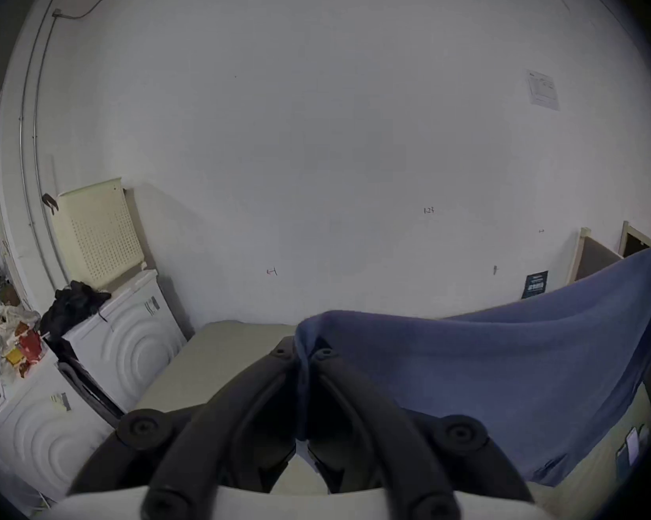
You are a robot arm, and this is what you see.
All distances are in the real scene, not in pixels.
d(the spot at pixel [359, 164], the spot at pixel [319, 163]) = 0.138 m
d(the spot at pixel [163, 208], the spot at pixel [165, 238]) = 0.159 m
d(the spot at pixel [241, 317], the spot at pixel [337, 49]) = 1.225 m
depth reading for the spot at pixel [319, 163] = 0.717 m
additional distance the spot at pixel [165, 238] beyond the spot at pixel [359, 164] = 0.211 m
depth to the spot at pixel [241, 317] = 1.053 m
